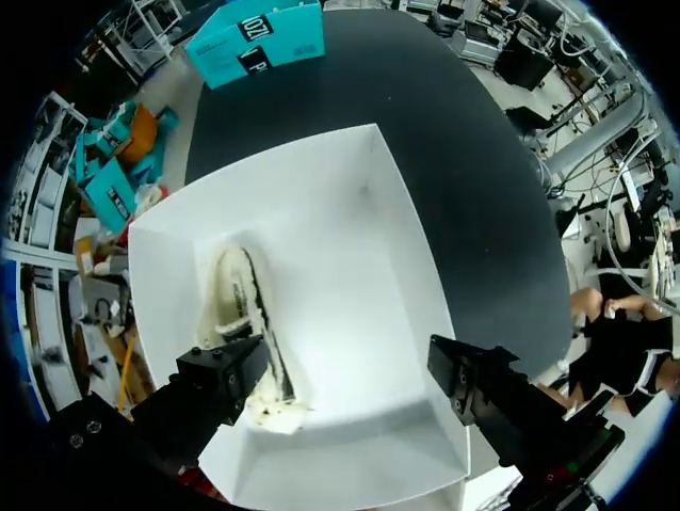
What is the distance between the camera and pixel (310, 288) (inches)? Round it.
around 12in
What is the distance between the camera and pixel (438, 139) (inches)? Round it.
around 13in
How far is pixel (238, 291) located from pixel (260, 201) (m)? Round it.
around 0.12m
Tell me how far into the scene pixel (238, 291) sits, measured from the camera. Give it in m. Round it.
around 0.27m
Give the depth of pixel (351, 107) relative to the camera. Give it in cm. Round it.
around 34cm
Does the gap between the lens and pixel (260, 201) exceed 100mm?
yes
